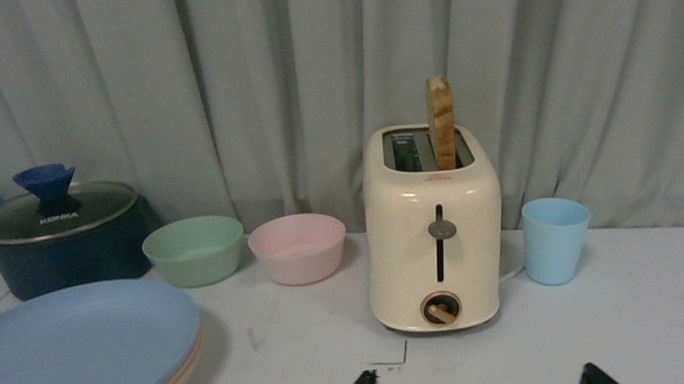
- Which would a vertical shutter slit moving right-to-left across the frame expose first, the pale blue cup or the toaster?
- the pale blue cup
- Which way should the gripper drift, left or right, to bump into the pale blue cup?
- right
- If you counted objects on each side of the photo's vertical midline, which side's count, left or right, would include the blue plate located at x=85, y=352?
- left
- If a sorter got both items wrong, which would it have put in the 'large' bin: the toaster or the pale blue cup?
- the pale blue cup
